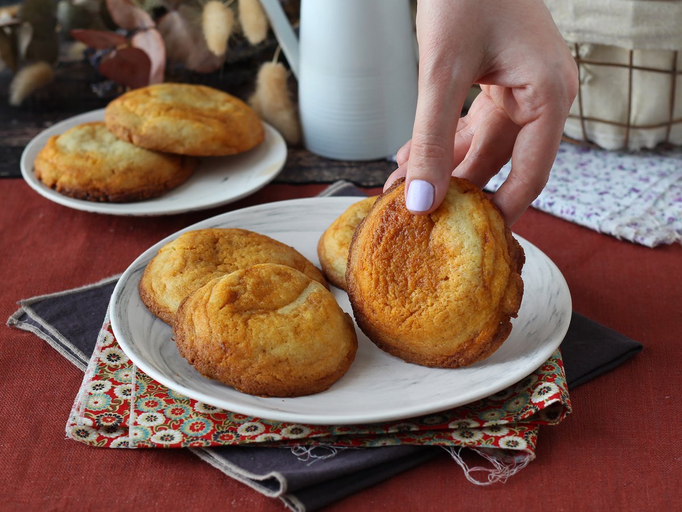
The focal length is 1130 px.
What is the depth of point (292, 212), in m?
0.733
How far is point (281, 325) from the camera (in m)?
0.556
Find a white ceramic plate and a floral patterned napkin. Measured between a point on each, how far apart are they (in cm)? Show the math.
White ceramic plate: pixel (369, 364), depth ≈ 58.4 cm
Floral patterned napkin: pixel (199, 423), depth ≈ 55.9 cm
Offset in the image plane ≈ 8.9 cm
Depth offset = 58.4 − 55.9 = 2.5 cm
Distance = √(offset in the image plane² + depth offset²) = √(8.9² + 2.5²) = 9.2 cm
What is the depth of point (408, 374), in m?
0.575
